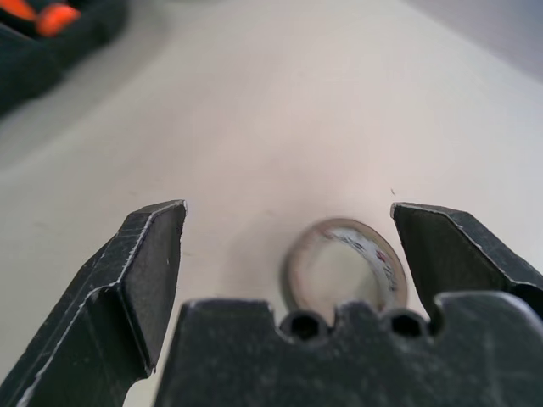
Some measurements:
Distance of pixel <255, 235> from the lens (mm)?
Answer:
Close to 149 mm.
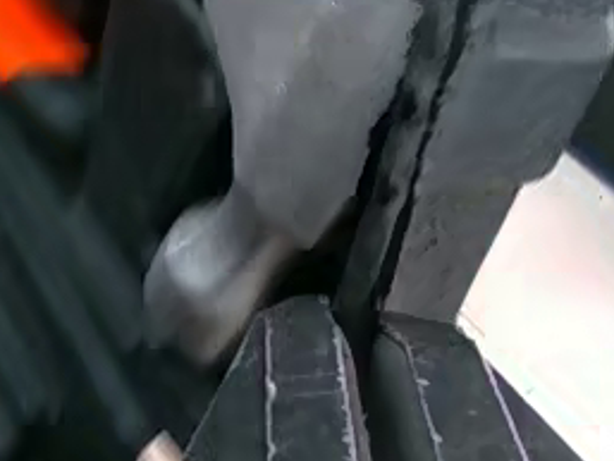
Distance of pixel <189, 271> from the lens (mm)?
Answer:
Close to 109 mm.
